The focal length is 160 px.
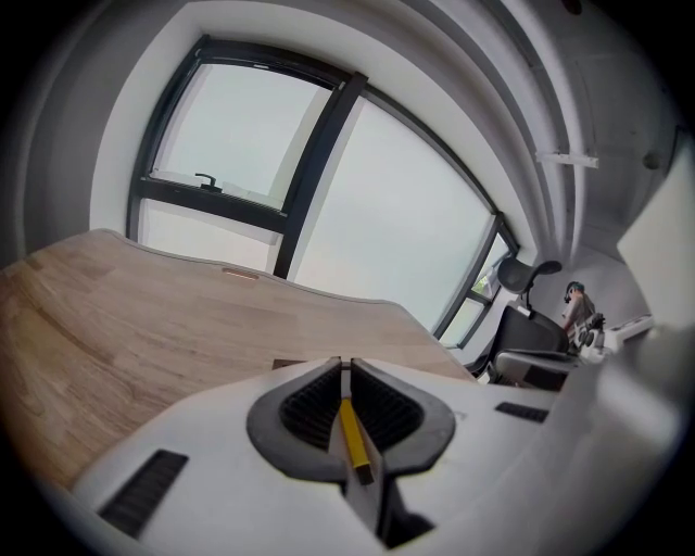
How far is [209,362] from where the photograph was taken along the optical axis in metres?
0.188

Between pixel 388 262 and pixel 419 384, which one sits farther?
pixel 388 262

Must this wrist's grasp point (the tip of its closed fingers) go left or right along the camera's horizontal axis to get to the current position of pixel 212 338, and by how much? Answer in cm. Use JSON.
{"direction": "left", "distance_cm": 23.8}

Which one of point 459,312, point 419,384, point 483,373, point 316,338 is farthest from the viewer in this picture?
point 459,312

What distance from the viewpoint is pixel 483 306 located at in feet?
5.915

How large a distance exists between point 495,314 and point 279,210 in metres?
2.593

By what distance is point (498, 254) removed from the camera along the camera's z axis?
1.618m

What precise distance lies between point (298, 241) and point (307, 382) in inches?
30.99

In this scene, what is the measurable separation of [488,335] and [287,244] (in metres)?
2.523

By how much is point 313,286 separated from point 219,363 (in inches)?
32.55

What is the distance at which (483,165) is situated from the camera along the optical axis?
31.23 inches

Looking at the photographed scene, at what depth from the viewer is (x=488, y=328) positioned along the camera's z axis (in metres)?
1.727

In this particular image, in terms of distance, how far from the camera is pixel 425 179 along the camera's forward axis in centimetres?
94.3

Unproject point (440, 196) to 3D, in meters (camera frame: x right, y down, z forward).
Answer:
(0.676, -0.596, 1.023)

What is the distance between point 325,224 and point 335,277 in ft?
1.103

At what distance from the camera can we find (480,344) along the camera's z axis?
175.6 centimetres

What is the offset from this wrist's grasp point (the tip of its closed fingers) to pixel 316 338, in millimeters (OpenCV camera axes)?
(-74, 79, 236)

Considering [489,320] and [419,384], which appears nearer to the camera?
[419,384]

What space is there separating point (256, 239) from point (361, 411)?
0.888 metres

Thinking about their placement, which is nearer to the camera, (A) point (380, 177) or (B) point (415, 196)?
(A) point (380, 177)

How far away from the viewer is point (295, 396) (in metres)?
0.058

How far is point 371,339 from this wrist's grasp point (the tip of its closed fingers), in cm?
33.2

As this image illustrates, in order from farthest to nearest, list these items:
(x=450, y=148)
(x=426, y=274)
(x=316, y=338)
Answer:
(x=426, y=274) > (x=450, y=148) > (x=316, y=338)

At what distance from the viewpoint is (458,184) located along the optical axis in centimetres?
102.4

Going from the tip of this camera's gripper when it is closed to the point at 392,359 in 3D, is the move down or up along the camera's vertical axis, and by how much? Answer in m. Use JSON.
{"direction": "down", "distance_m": 0.145}

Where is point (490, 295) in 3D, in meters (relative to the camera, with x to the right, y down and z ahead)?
(1.893, 0.234, 1.761)

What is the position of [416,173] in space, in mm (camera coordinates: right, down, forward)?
(450, -680, 910)
